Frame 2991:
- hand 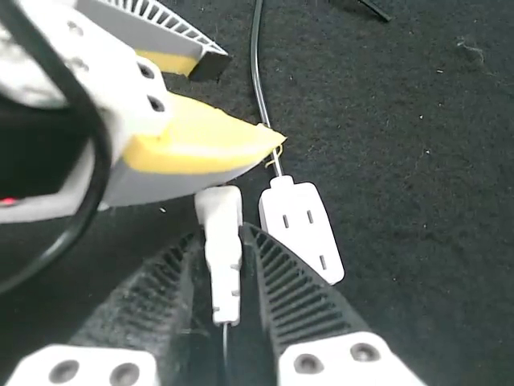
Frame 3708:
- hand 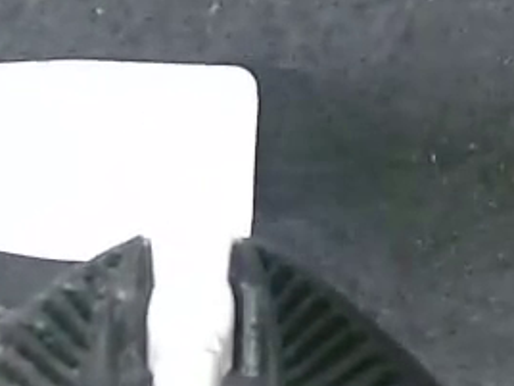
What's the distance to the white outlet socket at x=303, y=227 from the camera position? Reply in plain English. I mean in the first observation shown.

The camera is 6.7 inches from the white outlet socket at x=303, y=227.

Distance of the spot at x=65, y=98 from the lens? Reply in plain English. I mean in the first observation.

Somewhere near 2.5 inches.

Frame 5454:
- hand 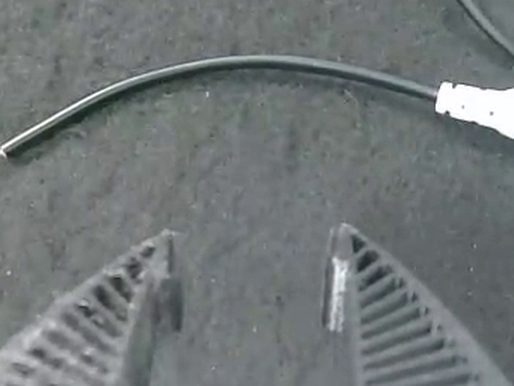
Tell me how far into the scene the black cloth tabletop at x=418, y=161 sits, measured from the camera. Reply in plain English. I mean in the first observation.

The black cloth tabletop at x=418, y=161 sits about 8.3 inches away.

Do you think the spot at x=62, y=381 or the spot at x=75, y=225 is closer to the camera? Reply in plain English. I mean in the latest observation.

That would be the spot at x=62, y=381.

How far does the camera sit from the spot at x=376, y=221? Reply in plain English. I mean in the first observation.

7.7 inches or so.

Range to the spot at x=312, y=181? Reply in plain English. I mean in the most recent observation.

7.4 inches from the camera.

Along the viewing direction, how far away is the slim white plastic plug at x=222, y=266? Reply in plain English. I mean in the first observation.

Roughly 4.4 inches from the viewpoint.

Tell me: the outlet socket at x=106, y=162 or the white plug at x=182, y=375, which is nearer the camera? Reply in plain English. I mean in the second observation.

The white plug.

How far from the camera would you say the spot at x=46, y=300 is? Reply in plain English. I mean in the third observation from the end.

The camera is 6.5 inches from the spot at x=46, y=300.

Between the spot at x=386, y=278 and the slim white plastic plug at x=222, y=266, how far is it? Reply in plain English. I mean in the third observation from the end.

The distance is about 4.2 inches.

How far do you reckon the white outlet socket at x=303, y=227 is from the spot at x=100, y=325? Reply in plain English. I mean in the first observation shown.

About 4.2 inches apart.

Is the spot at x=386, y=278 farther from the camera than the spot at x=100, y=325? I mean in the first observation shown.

yep

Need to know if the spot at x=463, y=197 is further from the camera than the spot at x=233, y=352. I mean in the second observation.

yep

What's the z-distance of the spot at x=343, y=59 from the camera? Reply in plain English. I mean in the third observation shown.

That's 7.7 inches.

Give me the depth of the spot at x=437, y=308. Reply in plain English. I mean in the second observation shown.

6.7 inches from the camera.

